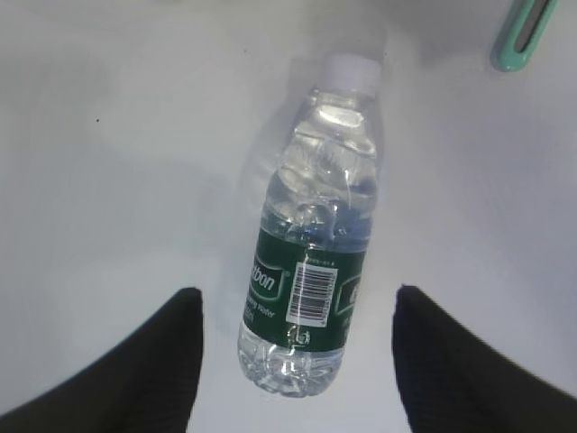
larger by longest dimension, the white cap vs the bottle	the bottle
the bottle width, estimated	2.3 inches
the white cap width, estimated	0.7 inches
